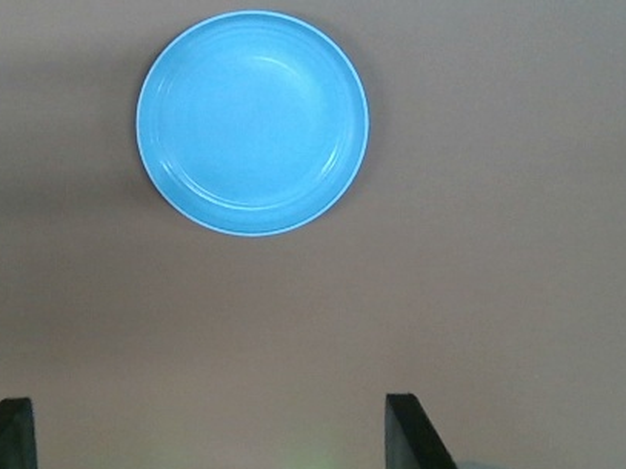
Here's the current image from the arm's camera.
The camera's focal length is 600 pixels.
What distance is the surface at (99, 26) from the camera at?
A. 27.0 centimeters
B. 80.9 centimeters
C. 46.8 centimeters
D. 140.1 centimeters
C
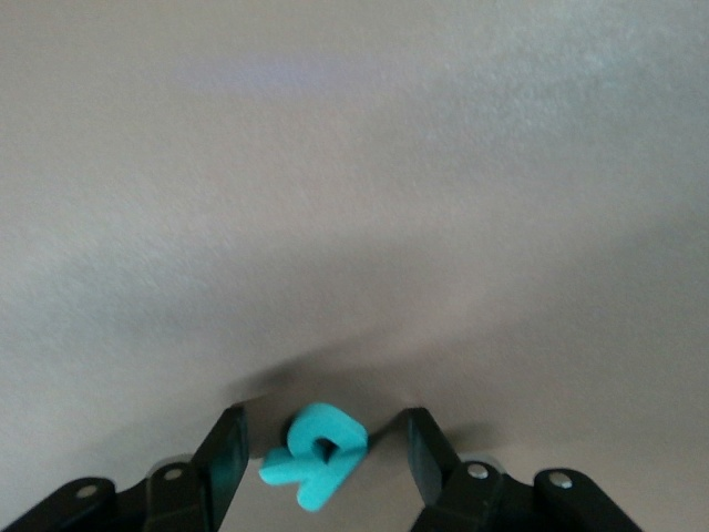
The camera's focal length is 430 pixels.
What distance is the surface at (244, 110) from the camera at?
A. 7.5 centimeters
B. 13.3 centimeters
B
